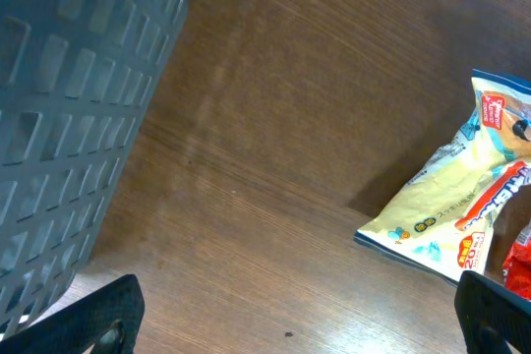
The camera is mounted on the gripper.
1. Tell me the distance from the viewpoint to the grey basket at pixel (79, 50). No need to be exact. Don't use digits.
One hundred fifty-eight millimetres.
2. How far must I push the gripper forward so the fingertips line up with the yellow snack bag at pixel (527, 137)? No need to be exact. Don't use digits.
One hundred fifty-four millimetres.
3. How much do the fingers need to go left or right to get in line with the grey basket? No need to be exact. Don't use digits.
Left by one hundred ten millimetres.
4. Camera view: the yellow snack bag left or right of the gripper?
Right.
